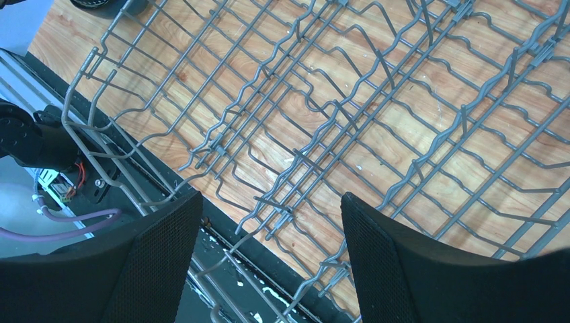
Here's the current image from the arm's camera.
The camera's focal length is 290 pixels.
[INFO] lateral correction for the dish rack near (230,134): left by 6.1 cm
[INFO] approach-axis distance from the fingertips to the dish rack near (230,134): 18.6 cm
